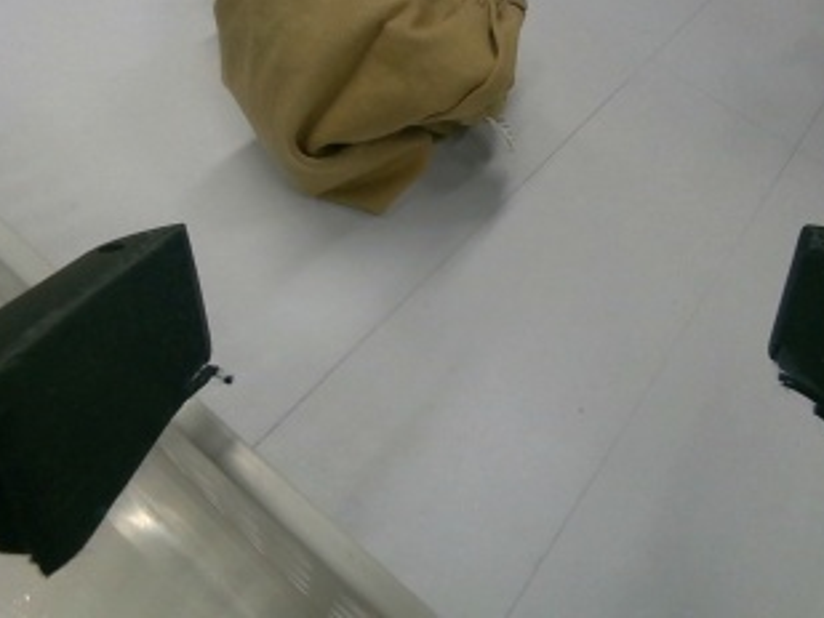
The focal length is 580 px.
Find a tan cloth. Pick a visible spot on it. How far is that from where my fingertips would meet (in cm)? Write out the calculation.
Where the fingertips would meet: pixel (473, 273), depth ≈ 10.8 cm
Tan cloth: pixel (366, 65), depth ≈ 18.6 cm
Forward = object depth − fingertip depth = 18.6 − 10.8 = 7.8 cm
Right of the fingertips ≈ -3.1 cm
Down from the fingertips ≈ -7.1 cm
Distance = √(forward² + right² + down²) = √(7.8² + (-3.1)² + (-7.1)²) = 11.0 cm
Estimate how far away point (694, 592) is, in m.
0.18
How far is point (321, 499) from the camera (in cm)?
18.0
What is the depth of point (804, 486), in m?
0.21
